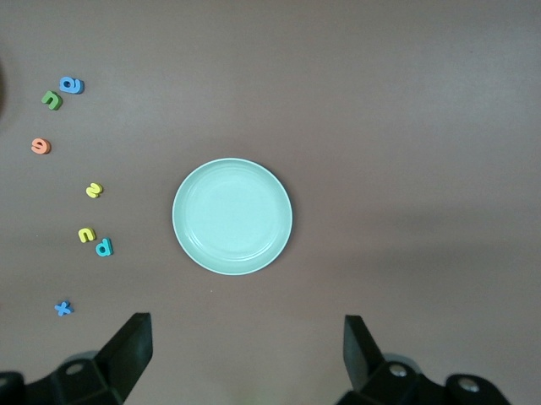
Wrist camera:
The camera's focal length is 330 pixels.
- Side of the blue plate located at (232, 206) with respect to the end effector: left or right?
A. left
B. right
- A.
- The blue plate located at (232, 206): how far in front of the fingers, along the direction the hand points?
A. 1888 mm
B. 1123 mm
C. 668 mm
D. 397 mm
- D.
